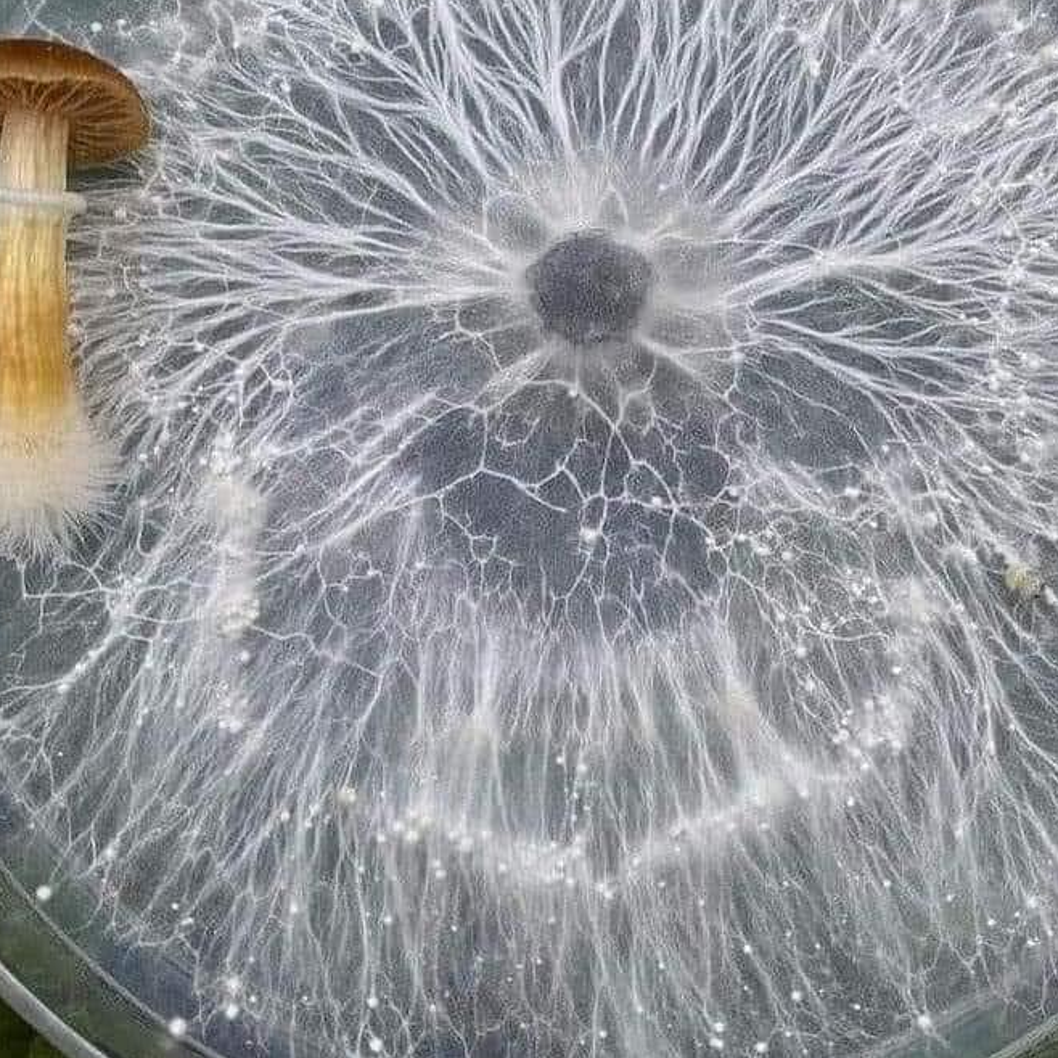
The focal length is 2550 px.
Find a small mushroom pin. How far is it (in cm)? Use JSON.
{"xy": [24, 287], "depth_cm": 13.7}
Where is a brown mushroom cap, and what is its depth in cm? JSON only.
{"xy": [41, 92], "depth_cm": 13.6}
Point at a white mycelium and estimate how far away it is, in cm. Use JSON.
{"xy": [645, 442], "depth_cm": 14.2}
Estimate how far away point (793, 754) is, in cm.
14.2
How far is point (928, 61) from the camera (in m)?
0.14
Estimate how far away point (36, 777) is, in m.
0.14
